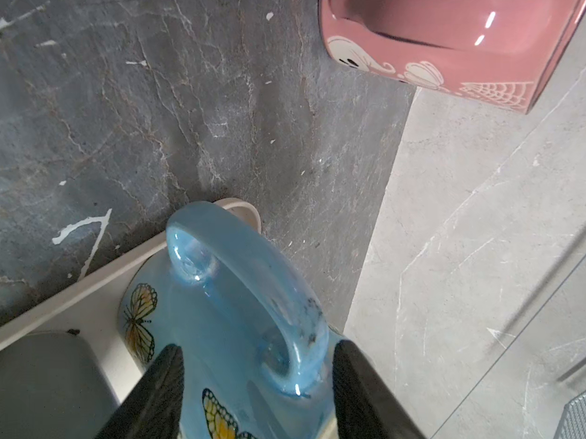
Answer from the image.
To approach the handle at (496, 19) from its side facing toward the gripper, should you come in from the left or right, in the camera's view?
Answer:
Left
If the photo were mistakenly rotated 180 degrees and then flipped left-to-right, which side of centre would the handle be on, right or left?
Answer:
Right
